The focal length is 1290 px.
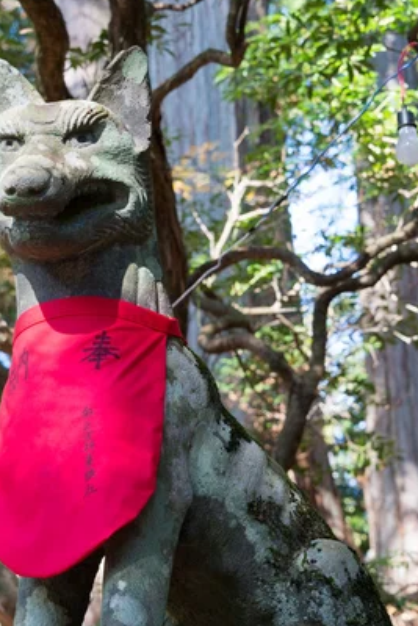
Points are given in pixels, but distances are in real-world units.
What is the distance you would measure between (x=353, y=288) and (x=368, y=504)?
7114mm

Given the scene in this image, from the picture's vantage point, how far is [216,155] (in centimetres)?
1059

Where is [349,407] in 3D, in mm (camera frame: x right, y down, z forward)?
(1048, 704, 9678)

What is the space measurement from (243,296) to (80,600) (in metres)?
7.06

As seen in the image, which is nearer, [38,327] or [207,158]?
[38,327]

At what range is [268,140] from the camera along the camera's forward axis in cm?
1116

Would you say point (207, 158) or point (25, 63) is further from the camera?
point (207, 158)

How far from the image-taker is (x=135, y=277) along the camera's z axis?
317 centimetres

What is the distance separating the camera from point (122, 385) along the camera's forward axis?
301cm

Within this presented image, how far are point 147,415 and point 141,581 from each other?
38 centimetres

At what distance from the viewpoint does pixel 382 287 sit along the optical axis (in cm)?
1000

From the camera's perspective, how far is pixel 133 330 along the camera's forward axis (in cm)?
309

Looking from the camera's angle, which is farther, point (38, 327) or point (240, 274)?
point (240, 274)

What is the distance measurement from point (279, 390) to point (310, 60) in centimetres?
277

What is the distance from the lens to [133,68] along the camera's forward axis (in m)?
3.36

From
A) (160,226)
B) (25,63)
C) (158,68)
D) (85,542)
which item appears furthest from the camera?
(158,68)

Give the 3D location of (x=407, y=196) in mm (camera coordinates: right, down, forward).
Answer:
(1337, -785, 8721)

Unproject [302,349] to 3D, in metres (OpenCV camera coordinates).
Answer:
(0.64, 0.25, 8.88)

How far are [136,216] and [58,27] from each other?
11.8ft

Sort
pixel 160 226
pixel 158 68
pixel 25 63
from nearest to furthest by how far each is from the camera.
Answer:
pixel 160 226 < pixel 25 63 < pixel 158 68

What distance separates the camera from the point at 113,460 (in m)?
2.91

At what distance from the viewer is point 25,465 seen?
118 inches

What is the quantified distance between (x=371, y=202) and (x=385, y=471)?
3.49 m
